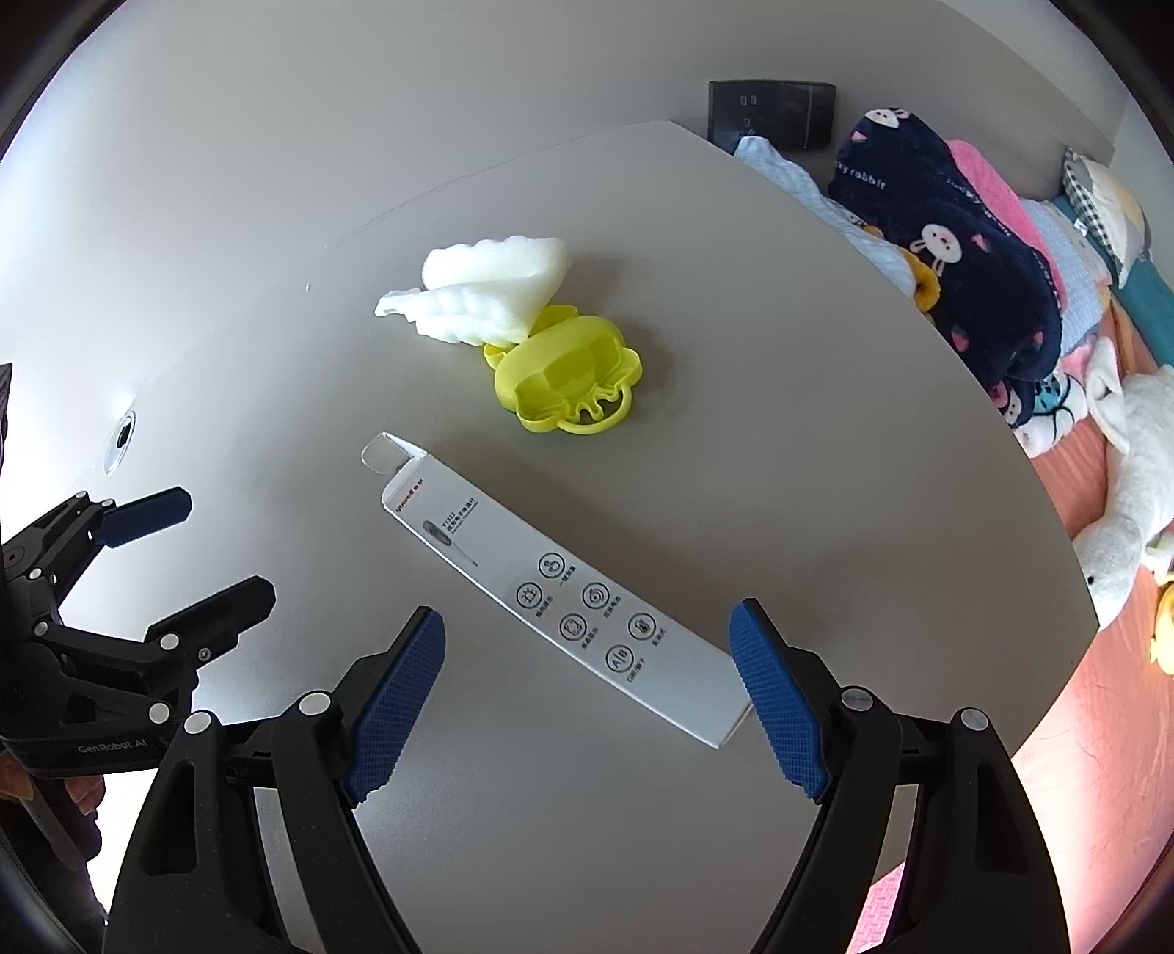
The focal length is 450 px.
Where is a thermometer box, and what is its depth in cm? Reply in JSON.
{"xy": [596, 621], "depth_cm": 13.2}
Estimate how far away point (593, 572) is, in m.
0.14
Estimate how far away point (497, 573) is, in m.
0.14
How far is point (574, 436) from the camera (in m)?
0.18
